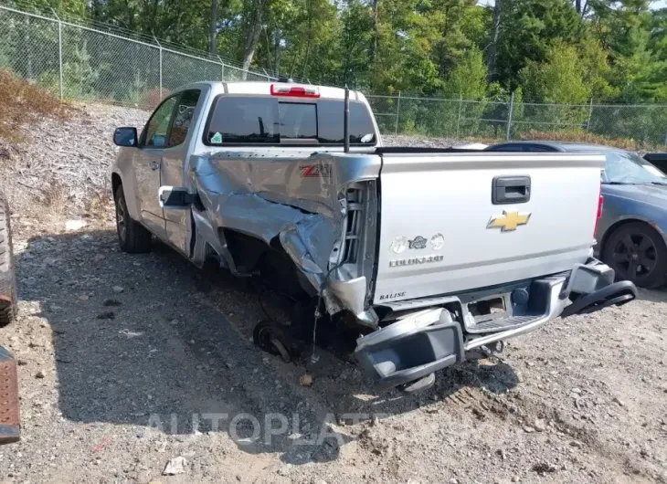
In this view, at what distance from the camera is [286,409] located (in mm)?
3814

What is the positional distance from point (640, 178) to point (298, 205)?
562cm

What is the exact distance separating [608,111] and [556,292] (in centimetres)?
2381

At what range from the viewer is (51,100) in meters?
12.5

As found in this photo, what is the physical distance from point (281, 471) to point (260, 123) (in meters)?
3.10

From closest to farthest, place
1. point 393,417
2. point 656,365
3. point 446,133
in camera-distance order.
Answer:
1. point 393,417
2. point 656,365
3. point 446,133

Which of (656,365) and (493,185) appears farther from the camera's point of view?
(656,365)

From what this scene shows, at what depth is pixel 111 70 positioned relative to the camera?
1608 centimetres

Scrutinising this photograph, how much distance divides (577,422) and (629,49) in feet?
142

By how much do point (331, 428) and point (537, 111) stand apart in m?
24.9

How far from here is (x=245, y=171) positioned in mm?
4258

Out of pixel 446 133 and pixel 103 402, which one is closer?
pixel 103 402

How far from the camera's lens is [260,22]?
28.5 m

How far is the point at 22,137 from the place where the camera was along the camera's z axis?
10445 millimetres

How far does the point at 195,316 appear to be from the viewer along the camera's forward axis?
528cm

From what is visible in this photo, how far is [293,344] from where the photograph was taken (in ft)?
13.6

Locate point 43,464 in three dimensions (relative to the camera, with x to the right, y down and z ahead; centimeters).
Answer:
(-152, 116, 318)

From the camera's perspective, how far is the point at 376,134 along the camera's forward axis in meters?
5.98

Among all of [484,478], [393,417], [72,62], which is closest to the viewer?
[484,478]

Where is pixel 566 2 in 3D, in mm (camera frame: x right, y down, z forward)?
(15036, -15448, 39188)

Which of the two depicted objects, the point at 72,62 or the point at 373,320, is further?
the point at 72,62

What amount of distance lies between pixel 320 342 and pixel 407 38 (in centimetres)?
3467

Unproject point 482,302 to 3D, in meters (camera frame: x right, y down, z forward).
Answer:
(0.94, 0.38, 3.82)
